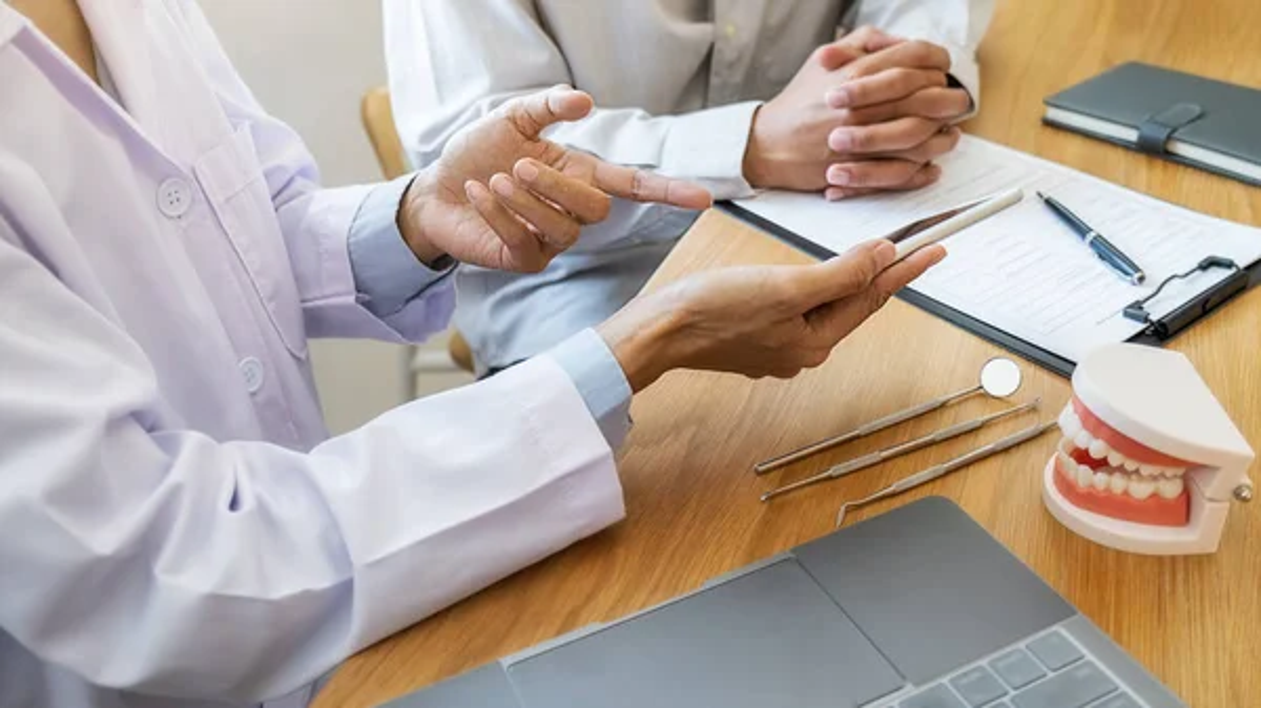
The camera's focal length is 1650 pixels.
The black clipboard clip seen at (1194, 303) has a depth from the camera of 95.7 centimeters.
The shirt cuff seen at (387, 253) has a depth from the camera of 111.3 centimeters.
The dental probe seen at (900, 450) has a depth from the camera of 88.8 centimeters.
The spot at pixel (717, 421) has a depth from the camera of 92.6 centimeters.
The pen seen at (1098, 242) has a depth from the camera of 101.6 centimeters.
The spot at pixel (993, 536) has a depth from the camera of 83.5 centimeters.
